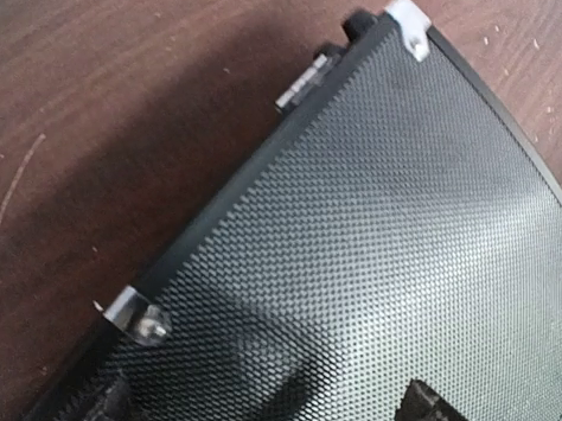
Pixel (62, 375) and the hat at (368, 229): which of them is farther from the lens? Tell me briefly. I don't see the hat anywhere in the frame.
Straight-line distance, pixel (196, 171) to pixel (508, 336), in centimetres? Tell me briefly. The Euclidean distance from pixel (196, 171) to pixel (508, 336) measures 14.8 cm.
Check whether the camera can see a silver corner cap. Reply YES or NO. YES
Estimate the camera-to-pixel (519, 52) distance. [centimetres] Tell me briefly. Pixel (519, 52) appears at a camera distance of 24.8 cm.
